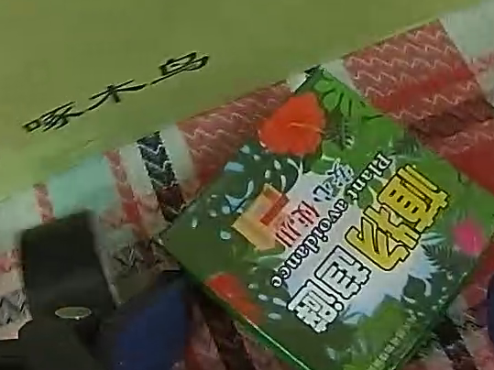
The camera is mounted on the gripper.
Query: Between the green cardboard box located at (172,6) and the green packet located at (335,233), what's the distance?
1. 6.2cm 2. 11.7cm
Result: 1
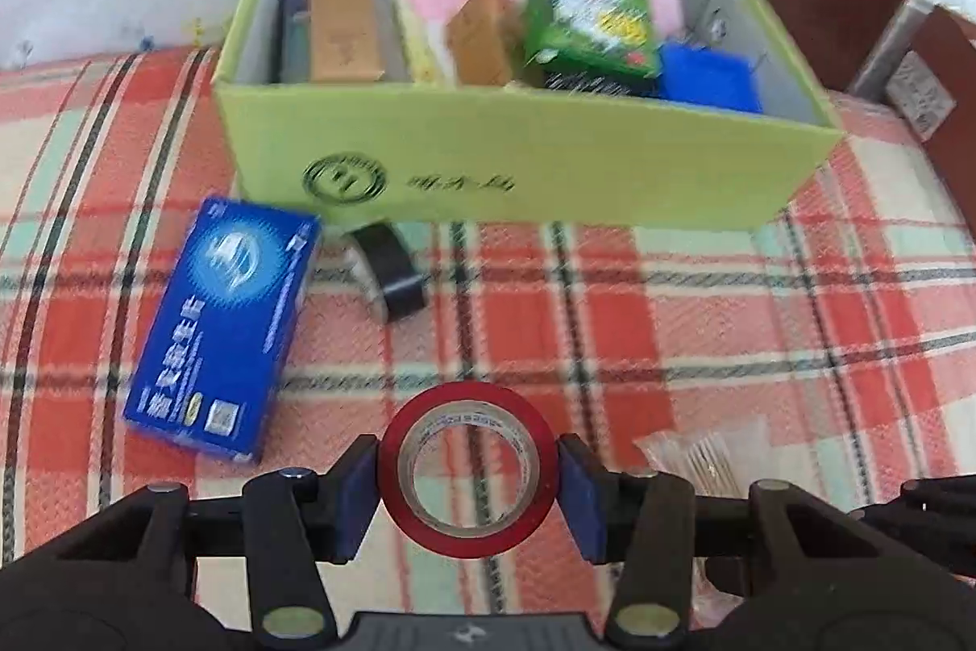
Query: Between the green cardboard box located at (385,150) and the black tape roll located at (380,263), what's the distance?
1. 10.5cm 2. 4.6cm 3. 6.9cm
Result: 2
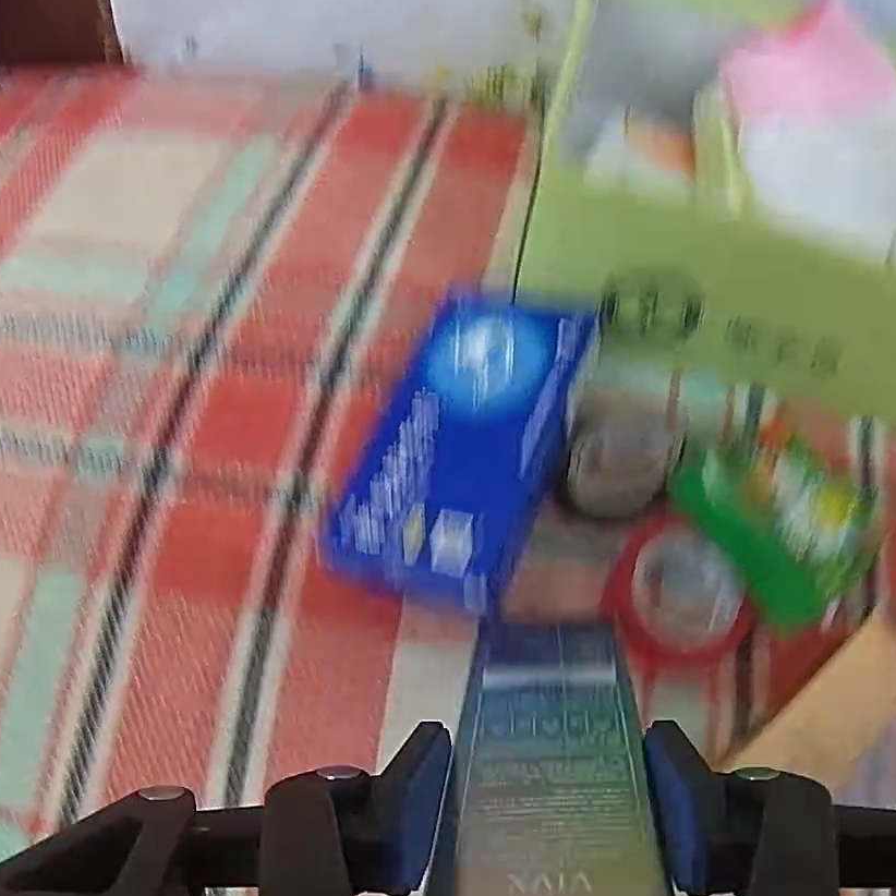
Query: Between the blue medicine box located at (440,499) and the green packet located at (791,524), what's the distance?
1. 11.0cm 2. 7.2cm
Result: 1
